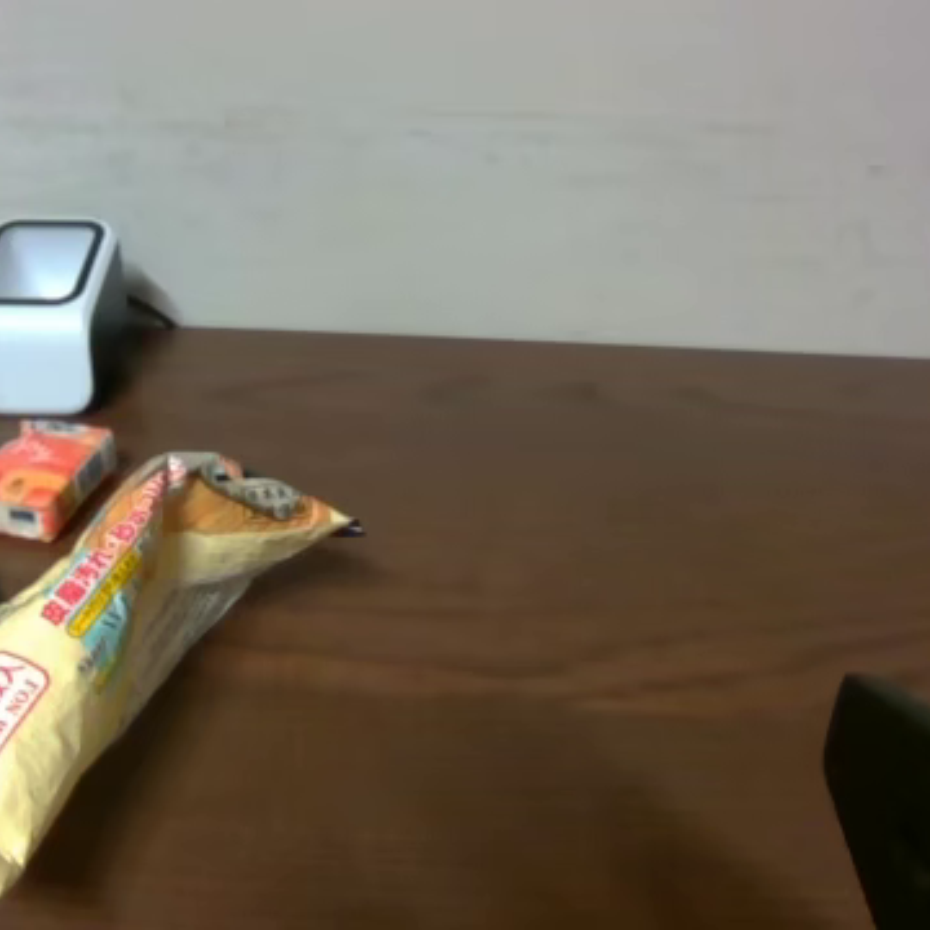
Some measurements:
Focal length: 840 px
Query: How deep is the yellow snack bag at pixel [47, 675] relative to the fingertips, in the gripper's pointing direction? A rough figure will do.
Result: 11 cm
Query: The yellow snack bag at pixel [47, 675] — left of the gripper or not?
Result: yep
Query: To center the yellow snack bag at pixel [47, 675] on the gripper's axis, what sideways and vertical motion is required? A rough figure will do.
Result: left by 9 cm, down by 8 cm
